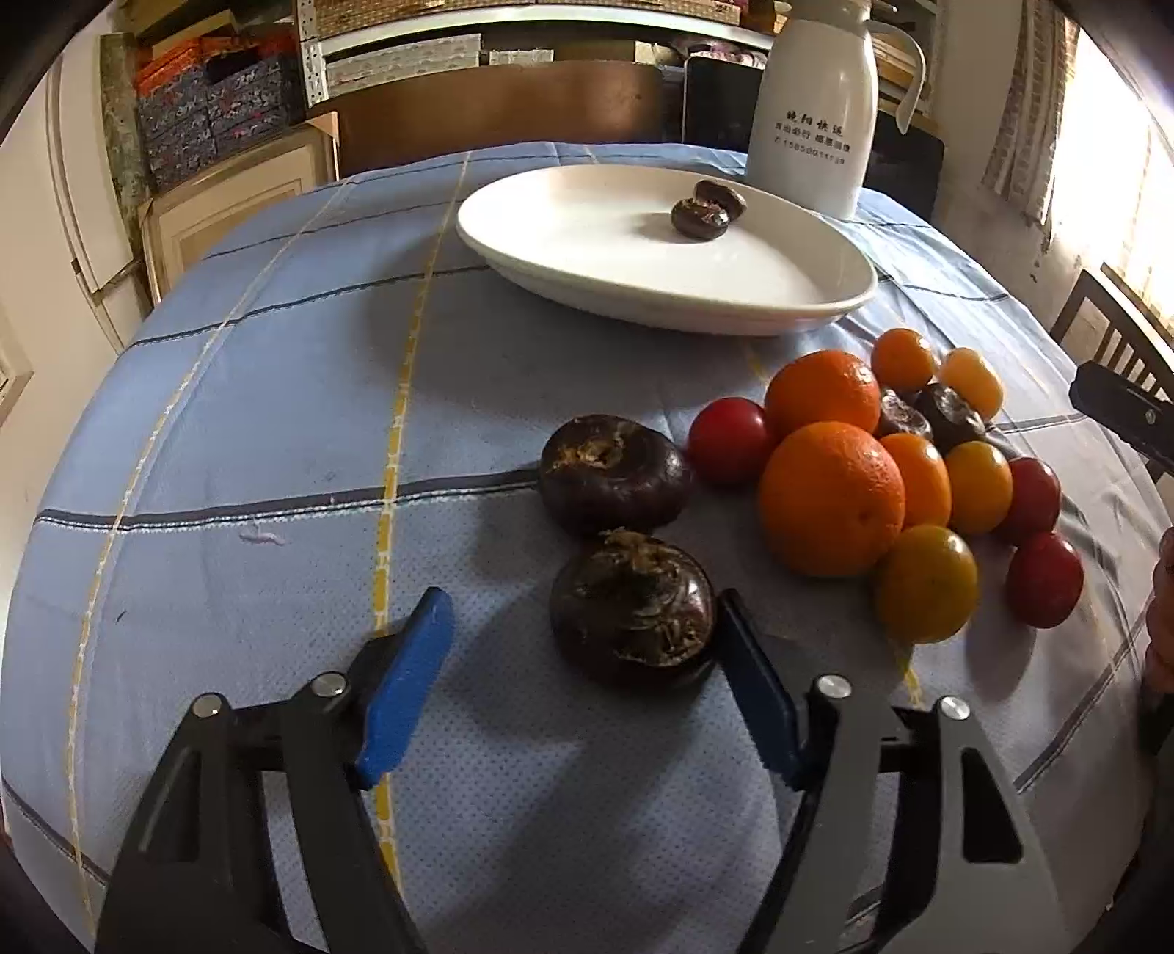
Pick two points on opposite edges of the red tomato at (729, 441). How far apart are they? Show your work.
True span ≈ 3.1 cm
Edges: (708, 482), (751, 401)
Span in the image = √((751 - 708)² + (482 - 401)²) = 92 px
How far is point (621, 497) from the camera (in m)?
0.127
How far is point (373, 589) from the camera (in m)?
0.126
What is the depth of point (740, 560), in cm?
13.4
